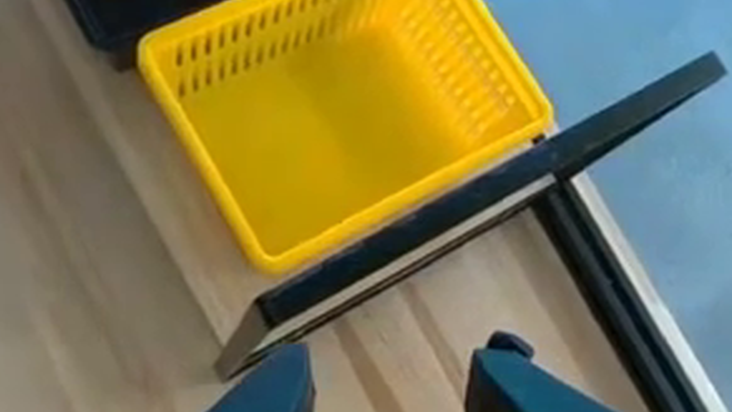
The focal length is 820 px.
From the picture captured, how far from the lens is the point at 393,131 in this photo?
1.446ft

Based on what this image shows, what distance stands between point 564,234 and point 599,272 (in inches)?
1.13

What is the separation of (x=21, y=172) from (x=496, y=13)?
1333mm

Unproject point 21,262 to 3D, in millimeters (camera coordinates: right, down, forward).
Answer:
(-176, 29, 406)

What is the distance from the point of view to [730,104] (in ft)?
5.555

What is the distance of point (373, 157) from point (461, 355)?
119mm

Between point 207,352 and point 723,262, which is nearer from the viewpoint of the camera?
point 207,352

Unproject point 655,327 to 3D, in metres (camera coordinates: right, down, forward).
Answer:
(0.161, 0.068, 0.463)

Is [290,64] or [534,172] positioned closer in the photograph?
[534,172]

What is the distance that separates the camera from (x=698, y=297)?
1.515 meters

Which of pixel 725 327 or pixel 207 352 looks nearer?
pixel 207 352

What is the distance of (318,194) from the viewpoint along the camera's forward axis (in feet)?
1.393

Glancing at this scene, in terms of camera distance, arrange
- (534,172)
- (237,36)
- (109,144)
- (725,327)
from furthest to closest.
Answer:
(725,327)
(109,144)
(237,36)
(534,172)

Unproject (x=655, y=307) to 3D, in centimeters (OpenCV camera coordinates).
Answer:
(16.5, 5.9, 47.5)

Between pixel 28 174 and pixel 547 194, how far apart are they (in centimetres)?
28.8

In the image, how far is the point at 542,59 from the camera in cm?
161.7

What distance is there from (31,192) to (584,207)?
12.15 inches

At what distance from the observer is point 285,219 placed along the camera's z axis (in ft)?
1.373

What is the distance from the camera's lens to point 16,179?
1.378 ft

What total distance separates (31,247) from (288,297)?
0.218 m

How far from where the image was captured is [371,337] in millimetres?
439

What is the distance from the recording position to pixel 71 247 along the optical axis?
0.415 m

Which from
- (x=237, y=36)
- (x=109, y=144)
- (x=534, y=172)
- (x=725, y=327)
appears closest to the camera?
(x=534, y=172)
